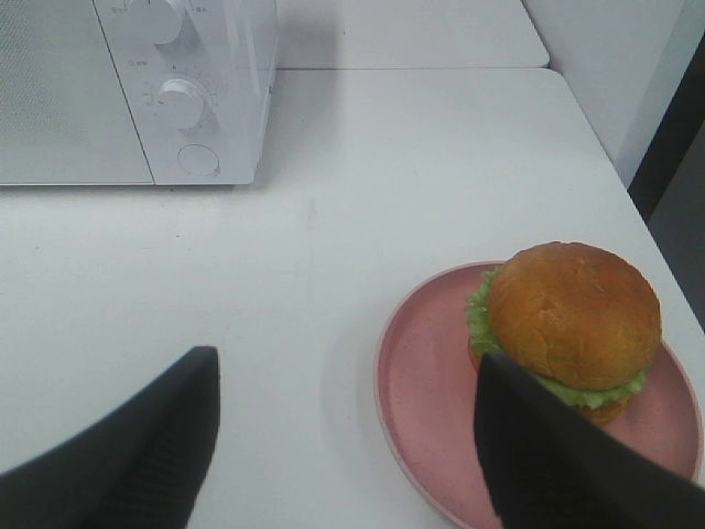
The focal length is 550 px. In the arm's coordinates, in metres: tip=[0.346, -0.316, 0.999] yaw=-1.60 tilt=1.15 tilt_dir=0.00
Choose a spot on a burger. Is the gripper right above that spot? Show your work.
Burger: at (574, 320)
Spot straight below the gripper: below the picture
Error right in the picture: about 0.114 m
Error up in the picture: about 0.117 m
Picture right, in the arm's axes = (cos(yaw), sin(yaw)) = (cos(-1.60), sin(-1.60)) = (-0.029, -1.000)
Picture up, in the arm's axes = (-sin(yaw), cos(yaw)) = (1.000, -0.029)
Move = error right * picture right + error up * picture up = 0.114 * (-0.029, -1.000) + 0.117 * (1.000, -0.029) = (0.114, -0.117) m
Goal = tip + move = (0.346, -0.316) + (0.114, -0.117) = (0.460, -0.433) m
Distance to move = sqrt(0.114^2 + (-0.117)^2) = 0.163 m
Lined up (within 0.02 m)? 0.163 >= 0.02, so no
